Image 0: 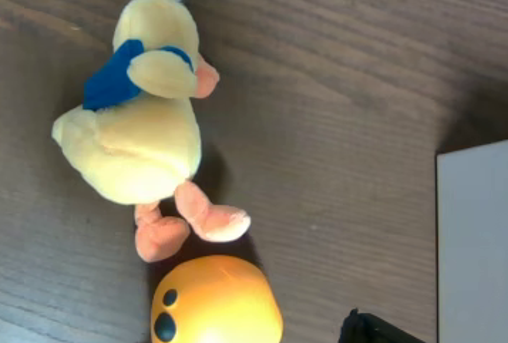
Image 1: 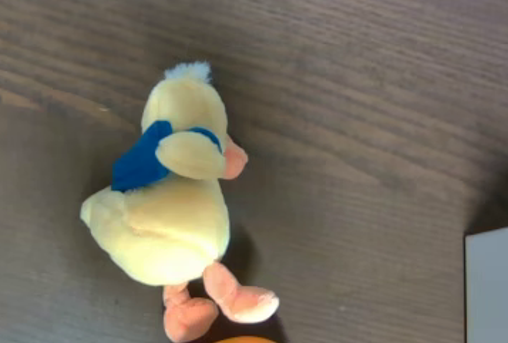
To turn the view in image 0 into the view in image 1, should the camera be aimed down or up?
Up.
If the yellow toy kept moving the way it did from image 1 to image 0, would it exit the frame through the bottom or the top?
The top.
